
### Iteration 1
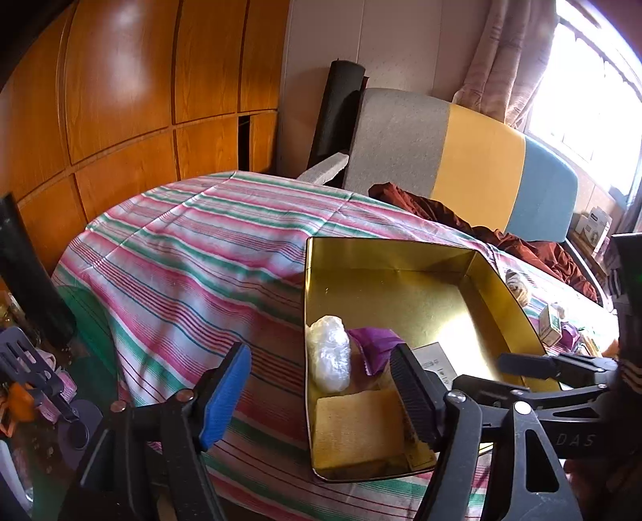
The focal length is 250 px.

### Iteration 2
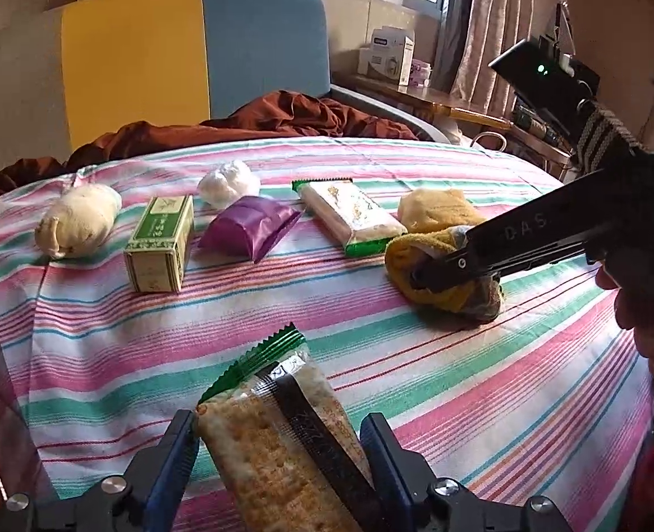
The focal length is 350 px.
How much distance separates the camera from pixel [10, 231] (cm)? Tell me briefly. About 22.4 centimetres.
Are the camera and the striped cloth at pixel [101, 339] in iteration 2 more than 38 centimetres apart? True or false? false
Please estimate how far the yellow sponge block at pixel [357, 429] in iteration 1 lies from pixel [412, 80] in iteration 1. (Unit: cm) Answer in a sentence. It comes to 136.4 centimetres.
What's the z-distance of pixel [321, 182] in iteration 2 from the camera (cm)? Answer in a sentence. That's 31.0 centimetres.
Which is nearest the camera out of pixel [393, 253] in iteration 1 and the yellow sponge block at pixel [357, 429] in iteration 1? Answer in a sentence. Pretty sure it's the yellow sponge block at pixel [357, 429] in iteration 1.
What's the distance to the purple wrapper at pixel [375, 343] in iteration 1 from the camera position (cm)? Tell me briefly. Close to 22.1 centimetres.
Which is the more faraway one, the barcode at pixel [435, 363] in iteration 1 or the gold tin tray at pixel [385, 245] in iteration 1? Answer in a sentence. I'd go with the gold tin tray.
